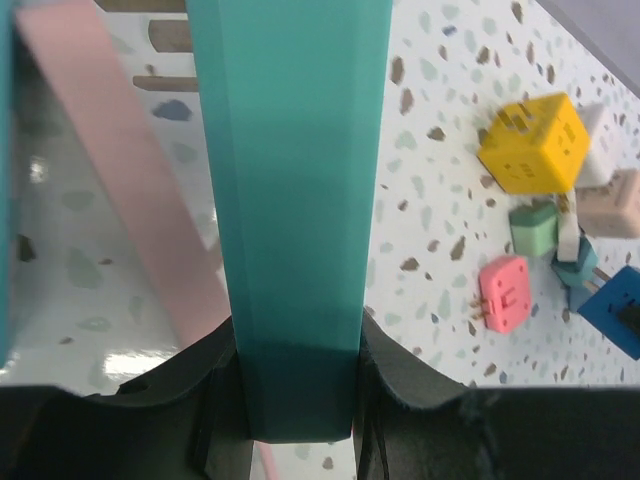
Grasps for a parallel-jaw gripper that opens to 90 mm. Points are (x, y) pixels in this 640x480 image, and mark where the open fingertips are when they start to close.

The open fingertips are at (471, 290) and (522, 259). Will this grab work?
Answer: No

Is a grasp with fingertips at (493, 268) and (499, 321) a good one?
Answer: No

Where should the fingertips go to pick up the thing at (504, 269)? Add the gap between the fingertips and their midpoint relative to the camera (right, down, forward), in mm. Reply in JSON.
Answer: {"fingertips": [[495, 337], [506, 246]], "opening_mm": 88, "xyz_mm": [168, 47, 372]}

